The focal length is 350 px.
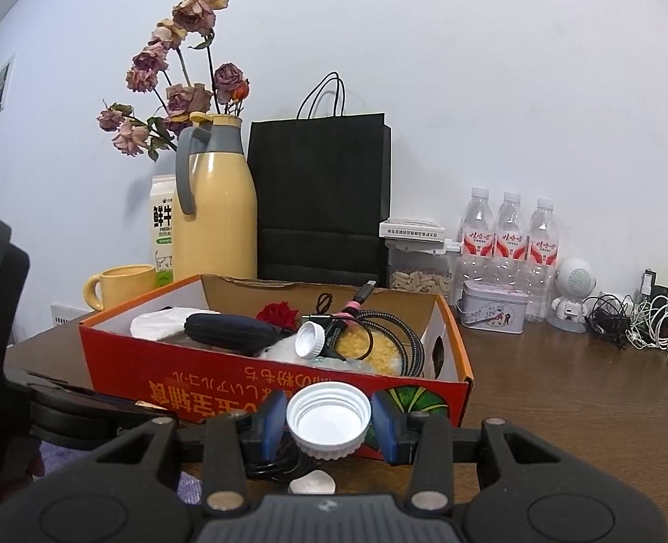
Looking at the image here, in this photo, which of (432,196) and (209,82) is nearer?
(432,196)

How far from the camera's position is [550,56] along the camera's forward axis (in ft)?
1.65

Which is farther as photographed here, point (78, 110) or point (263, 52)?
point (78, 110)

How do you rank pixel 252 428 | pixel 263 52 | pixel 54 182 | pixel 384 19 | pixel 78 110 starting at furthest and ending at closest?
pixel 54 182, pixel 78 110, pixel 263 52, pixel 384 19, pixel 252 428

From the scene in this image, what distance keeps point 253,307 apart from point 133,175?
2.112ft

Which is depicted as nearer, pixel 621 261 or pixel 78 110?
pixel 621 261

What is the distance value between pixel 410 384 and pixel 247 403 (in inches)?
4.46

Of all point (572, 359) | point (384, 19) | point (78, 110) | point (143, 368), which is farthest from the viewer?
point (78, 110)

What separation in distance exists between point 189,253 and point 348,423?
0.42 metres

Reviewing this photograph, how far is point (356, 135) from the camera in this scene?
0.53 meters

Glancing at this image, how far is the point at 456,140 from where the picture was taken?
1.964 ft

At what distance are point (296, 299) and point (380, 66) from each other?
500mm

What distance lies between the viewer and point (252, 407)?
22.5cm

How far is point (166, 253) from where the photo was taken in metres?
0.60

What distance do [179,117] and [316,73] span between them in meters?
0.30

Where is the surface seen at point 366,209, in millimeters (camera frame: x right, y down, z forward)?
(51, -100, 547)

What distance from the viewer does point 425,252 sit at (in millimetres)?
517

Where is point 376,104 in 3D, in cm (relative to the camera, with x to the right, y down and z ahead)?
(8.3, -33.1, 62.6)

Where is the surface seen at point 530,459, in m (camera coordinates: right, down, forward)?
(0.050, 0.045, 0.068)

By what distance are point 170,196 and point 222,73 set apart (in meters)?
0.24

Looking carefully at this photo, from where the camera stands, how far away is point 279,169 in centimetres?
59.4

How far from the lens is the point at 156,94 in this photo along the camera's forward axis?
753 millimetres

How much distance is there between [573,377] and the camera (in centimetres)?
34.8
